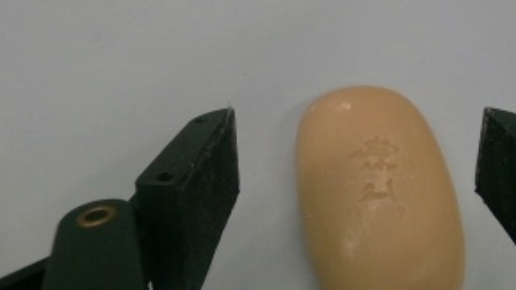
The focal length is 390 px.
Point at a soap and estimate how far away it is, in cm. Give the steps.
Position in the image: (379, 207)
Endpoints: (300, 221), (454, 191)
Size in the image = sqrt((454 - 300)**2 + (221 - 191)**2) = 157 px
Actual size ~ 5.6 cm
Distance from the camera = focal length * actual size / size in the image = 390 * 5.6 / 157 = 13.9 cm
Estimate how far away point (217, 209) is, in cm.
8.3
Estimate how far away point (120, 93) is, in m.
0.180
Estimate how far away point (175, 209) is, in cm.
6.7
